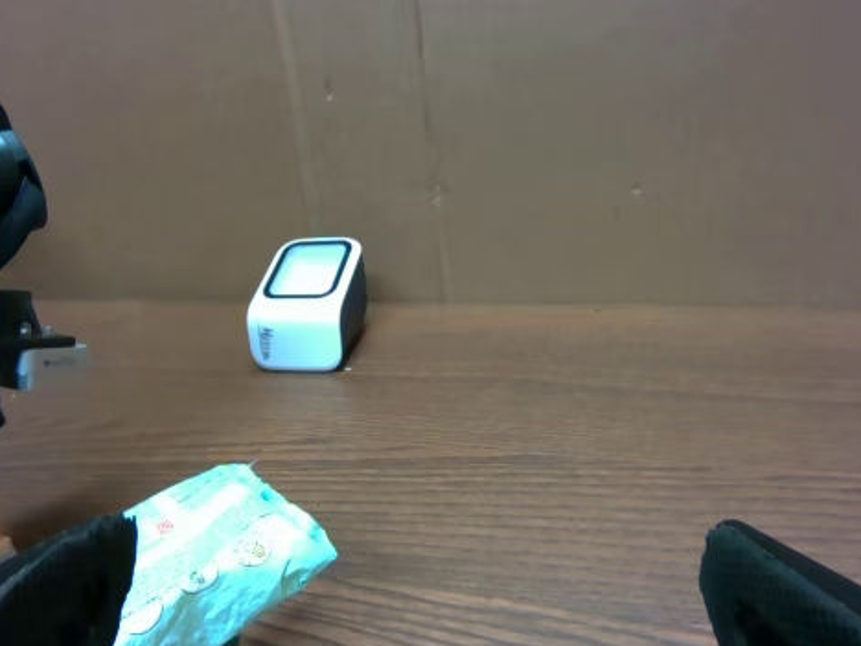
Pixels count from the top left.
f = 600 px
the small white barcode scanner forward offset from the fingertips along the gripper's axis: 410 mm.
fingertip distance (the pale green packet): 143 mm.
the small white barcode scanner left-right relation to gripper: Left.
